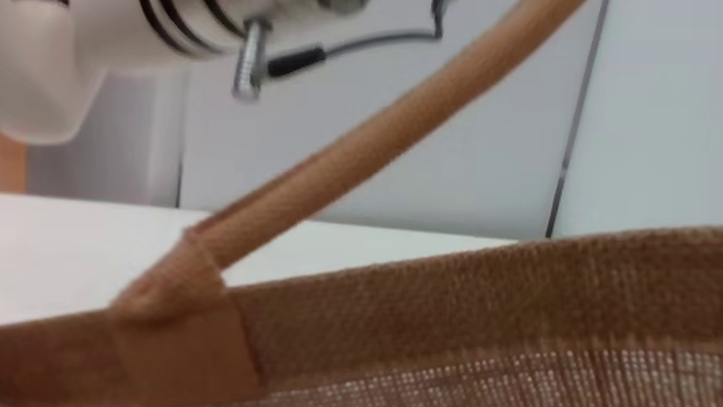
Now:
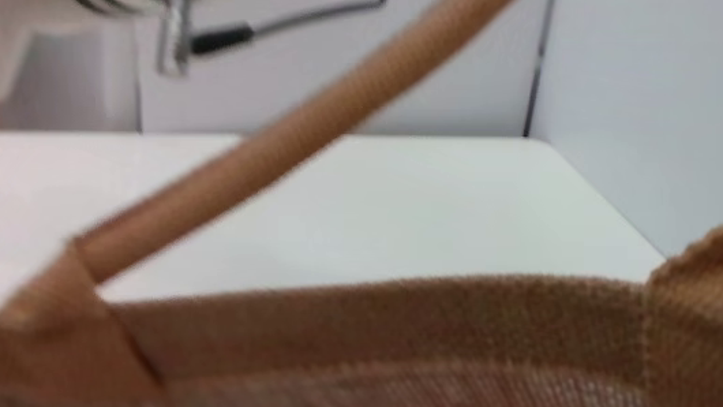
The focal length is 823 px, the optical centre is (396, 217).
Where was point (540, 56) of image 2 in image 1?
[564, 169]
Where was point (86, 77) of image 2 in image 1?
[132, 150]
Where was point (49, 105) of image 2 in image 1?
[91, 175]
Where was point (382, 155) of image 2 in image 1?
[409, 247]
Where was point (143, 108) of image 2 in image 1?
[183, 184]
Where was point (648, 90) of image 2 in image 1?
[676, 202]
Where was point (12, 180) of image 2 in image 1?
[52, 240]
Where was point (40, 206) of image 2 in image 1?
[78, 266]
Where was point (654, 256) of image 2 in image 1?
hidden
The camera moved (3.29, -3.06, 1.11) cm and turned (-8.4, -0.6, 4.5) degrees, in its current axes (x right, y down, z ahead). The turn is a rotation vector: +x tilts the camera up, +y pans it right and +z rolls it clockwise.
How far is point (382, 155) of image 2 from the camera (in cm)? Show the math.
Same point in image 1: (409, 247)
Lens distortion: small
Without the rotation = (409, 247) rotated by (8.4, 0.6, -4.5) degrees = (415, 125)
Parallax in x = 415 - 382 = 33 px
Pixels from centre = 415 - 396 = 19 px
Depth = (focal length × move right - pixels from centre × move ahead) / parallax = (823 × 3.29 - 19 × 1.11) / 33 = (2707.67 - 21.09) / 33 = 2686.58 / 33 = 81.4 cm
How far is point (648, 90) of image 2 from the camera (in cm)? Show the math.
Same point in image 1: (676, 202)
Lens distortion: small
Without the rotation = (676, 202) rotated by (8.4, 0.6, -4.5) degrees = (683, 57)
Parallax in x = 683 - 648 = 35 px
Pixels from centre = 683 - 396 = 287 px
Depth = (focal length × move right - pixels from centre × move ahead) / parallax = (823 × 3.29 - 287 × 1.11) / 35 = (2707.67 - 318.57) / 35 = 2389.1 / 35 = 68.3 cm
